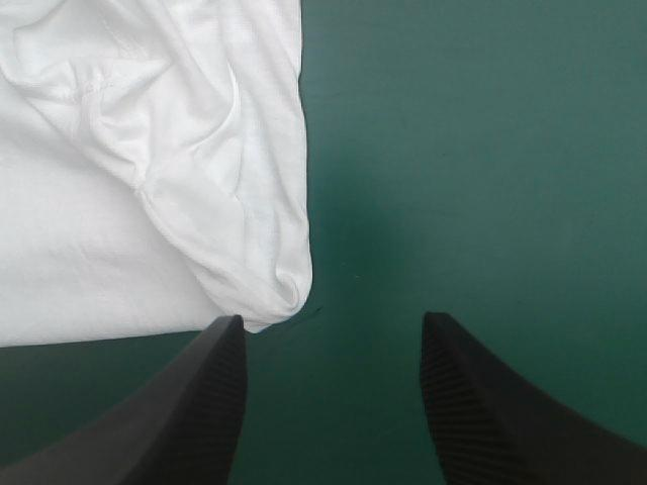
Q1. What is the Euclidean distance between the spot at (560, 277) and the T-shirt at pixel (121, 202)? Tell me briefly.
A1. That's roughly 21.9 cm.

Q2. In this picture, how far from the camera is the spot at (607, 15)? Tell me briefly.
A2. Its depth is about 23.9 cm.

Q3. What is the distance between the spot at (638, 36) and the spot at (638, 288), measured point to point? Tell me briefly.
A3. The distance is about 12.2 cm.

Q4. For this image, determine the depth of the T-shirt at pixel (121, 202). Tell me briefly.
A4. It's about 24.5 cm away.

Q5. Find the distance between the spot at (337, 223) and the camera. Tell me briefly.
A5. Roughly 24.9 cm.

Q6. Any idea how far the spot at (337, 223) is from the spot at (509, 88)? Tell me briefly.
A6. Approximately 10.6 cm.

